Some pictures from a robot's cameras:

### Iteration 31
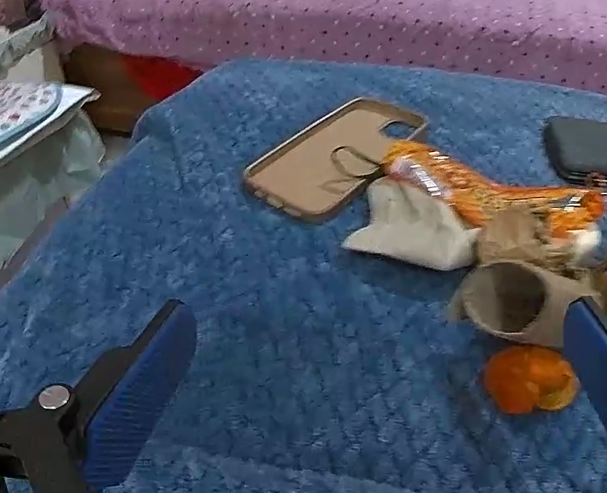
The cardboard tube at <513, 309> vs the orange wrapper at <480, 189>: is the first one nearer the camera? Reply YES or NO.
YES

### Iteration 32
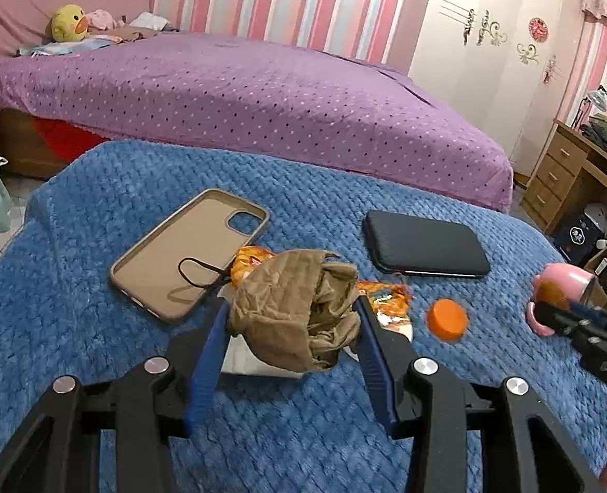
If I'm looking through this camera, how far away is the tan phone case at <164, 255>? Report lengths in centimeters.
24.7
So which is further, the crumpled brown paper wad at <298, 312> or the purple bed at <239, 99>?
purple bed
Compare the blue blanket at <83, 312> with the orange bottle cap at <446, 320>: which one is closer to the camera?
blue blanket
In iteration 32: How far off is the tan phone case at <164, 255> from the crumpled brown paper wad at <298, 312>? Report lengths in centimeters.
17.8
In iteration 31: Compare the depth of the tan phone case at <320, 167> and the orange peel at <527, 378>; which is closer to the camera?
orange peel

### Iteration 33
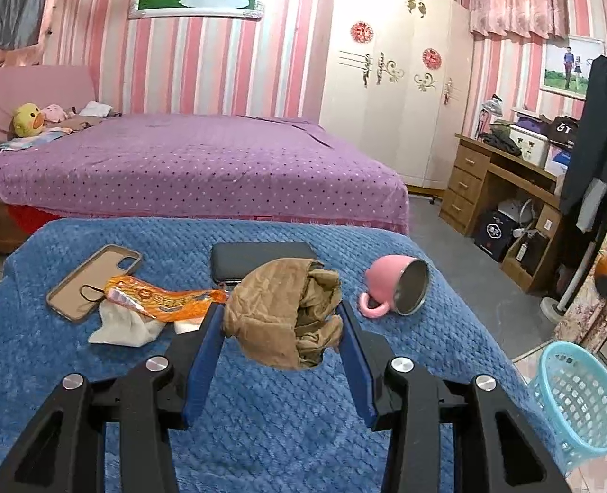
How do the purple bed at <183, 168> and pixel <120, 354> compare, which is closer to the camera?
pixel <120, 354>
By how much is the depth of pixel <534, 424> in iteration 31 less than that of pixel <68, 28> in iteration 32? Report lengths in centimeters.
81.5
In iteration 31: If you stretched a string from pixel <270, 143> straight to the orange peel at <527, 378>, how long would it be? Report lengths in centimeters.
25.5
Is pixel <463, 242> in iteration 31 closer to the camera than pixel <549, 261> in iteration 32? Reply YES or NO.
YES
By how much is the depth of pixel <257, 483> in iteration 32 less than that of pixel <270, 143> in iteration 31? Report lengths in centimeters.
20.3
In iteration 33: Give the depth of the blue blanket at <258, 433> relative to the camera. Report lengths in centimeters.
21.4
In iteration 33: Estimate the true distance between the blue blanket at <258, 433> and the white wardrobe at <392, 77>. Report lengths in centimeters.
269.0
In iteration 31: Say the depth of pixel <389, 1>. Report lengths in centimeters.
88.9
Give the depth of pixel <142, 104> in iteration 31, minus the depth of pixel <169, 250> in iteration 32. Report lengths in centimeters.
97.0
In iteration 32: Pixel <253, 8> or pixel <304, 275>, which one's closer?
pixel <304, 275>
